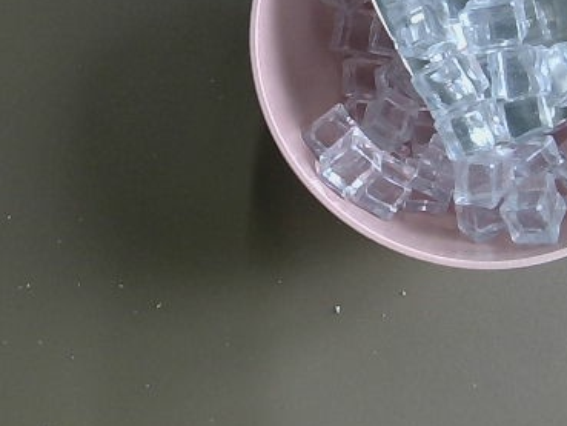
What's the camera's distance to the spot at [205, 254]? Give it in metres.
about 0.398 m
What's the camera's distance to the spot at [194, 346]? Give it in metres.
about 0.397 m
What's the camera's distance to the spot at [14, 39]? Give it in metres.
about 0.406 m
What's the camera's distance to the spot at [337, 20]? Give it in metres.
about 0.363 m
What's the camera's distance to the spot at [148, 119]? Give it in metres.
about 0.401 m
What's the camera's distance to the spot at [292, 86]? Give it in metres.
about 0.340 m
